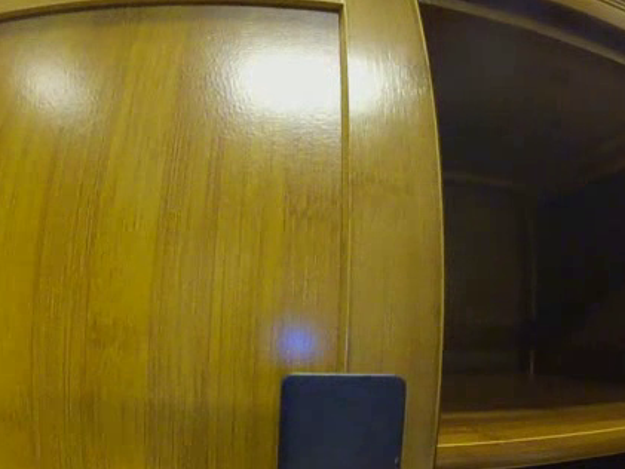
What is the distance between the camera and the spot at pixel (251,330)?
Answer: 14.3 centimetres
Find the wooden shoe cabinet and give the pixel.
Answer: (98,269)
